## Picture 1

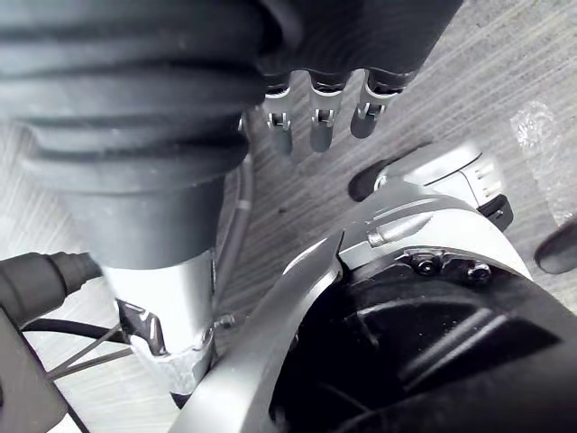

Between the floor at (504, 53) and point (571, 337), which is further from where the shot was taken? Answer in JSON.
{"result": "floor at (504, 53)"}

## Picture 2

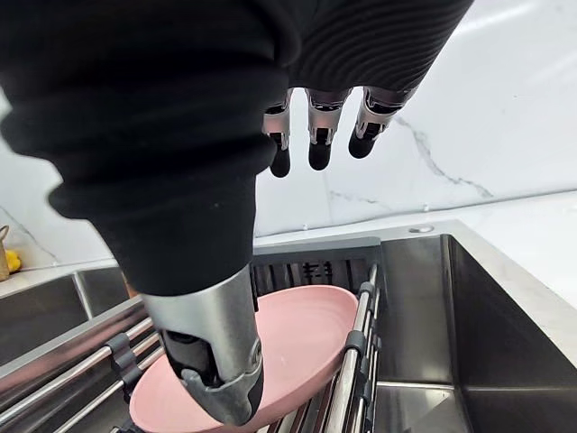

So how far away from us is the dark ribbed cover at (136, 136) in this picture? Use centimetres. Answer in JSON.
{"result_cm": 4.4}

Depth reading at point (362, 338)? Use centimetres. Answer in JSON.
{"result_cm": 16.3}

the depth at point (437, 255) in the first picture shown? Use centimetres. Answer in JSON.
{"result_cm": 14.5}

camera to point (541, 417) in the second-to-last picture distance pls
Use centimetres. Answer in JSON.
{"result_cm": 8.1}

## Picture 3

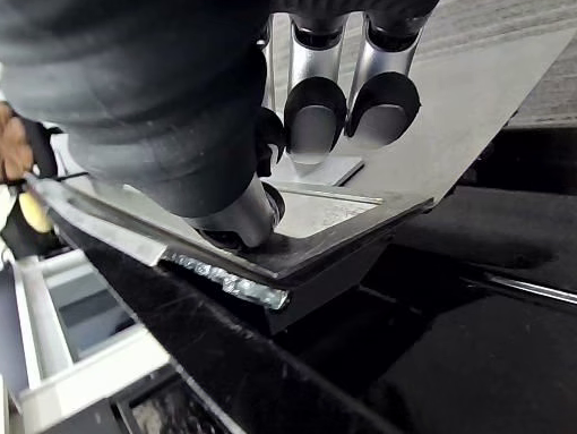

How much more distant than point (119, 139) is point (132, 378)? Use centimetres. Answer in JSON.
{"result_cm": 40.0}

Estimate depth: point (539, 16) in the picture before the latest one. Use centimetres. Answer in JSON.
{"result_cm": 35.5}

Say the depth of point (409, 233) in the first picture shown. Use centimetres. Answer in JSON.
{"result_cm": 16.2}

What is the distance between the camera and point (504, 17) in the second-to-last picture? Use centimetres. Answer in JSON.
{"result_cm": 36.7}

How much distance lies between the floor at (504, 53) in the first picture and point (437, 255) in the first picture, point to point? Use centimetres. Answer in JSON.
{"result_cm": 53.1}

